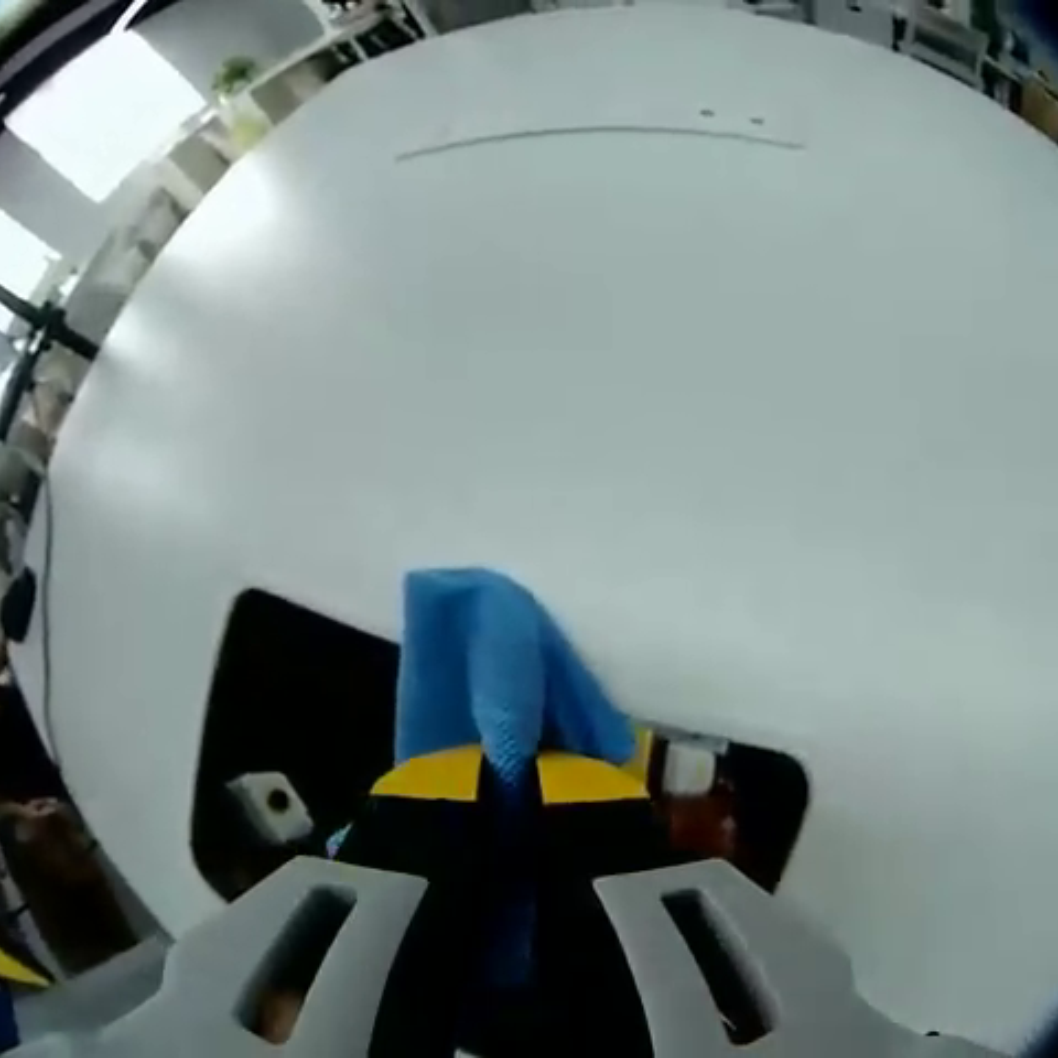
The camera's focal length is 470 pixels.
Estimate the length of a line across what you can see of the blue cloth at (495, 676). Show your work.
Actual size ~ 5.3 cm
Edges: (400, 672), (596, 681)
Size in the image = sqrt((596 - 400)**2 + (681 - 672)**2) = 196 px
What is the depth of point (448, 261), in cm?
20.9
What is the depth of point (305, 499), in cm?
19.4
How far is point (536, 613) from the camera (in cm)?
12.3
